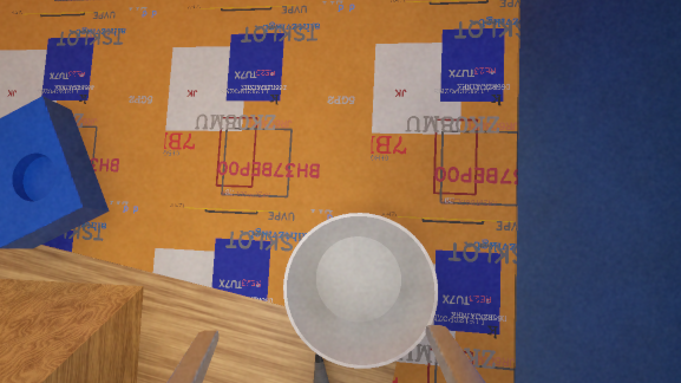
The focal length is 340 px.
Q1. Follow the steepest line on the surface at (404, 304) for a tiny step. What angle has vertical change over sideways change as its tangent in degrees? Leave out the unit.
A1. 77

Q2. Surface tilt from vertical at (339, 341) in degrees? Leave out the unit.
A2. 5

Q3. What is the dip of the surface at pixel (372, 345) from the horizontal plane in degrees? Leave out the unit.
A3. 86

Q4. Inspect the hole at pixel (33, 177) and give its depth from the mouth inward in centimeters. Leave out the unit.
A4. 0.8

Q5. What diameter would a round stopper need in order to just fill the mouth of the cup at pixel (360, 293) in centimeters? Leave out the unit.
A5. 7.2

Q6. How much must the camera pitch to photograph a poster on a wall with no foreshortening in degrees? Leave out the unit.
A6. 80

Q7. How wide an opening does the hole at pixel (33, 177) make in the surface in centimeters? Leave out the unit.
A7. 3.4

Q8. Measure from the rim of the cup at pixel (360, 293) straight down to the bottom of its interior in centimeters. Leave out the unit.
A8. 6.3

